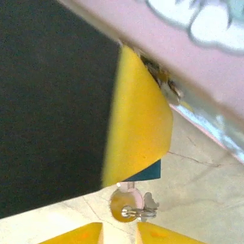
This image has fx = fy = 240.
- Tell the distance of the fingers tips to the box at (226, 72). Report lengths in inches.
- 2.7 inches
